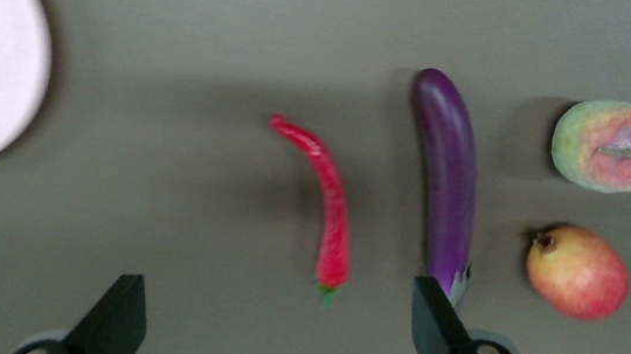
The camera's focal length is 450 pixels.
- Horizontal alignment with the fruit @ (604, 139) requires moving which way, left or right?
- right
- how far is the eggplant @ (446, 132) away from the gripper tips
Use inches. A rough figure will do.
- approx. 9 in
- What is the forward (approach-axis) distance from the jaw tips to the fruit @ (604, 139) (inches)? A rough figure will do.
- approx. 7 in
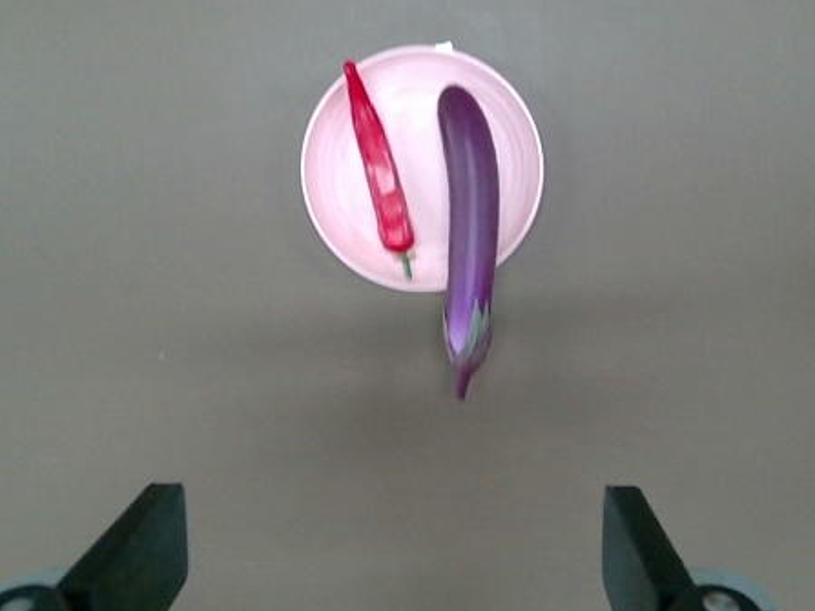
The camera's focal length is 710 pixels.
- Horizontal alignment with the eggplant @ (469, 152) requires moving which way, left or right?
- right
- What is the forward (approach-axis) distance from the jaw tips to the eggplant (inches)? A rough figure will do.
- approx. 15 in
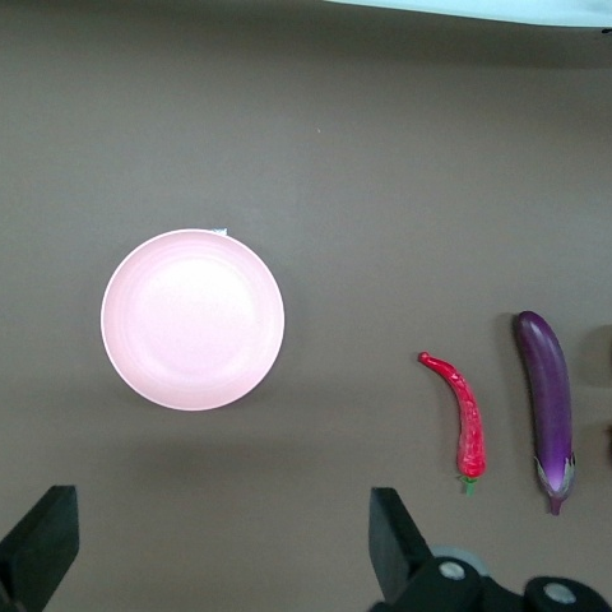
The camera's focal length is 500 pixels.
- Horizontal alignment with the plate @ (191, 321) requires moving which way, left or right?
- left
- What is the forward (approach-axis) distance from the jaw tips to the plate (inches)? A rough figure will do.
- approx. 16 in
